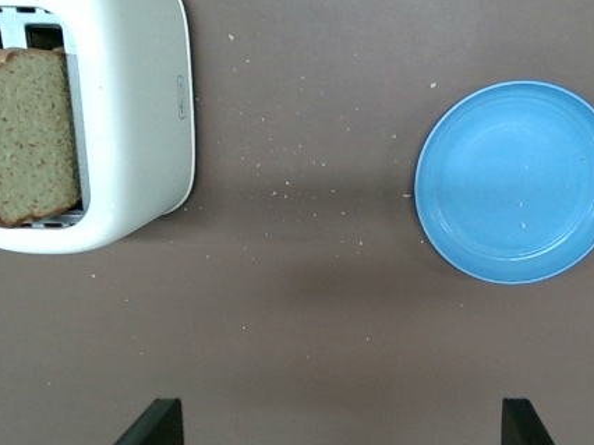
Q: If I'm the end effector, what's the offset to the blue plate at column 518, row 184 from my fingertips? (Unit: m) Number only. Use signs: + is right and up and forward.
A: 0.148, 0.050, 0.377
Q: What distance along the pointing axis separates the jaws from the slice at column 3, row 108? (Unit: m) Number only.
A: 0.166
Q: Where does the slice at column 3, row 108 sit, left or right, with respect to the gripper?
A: left
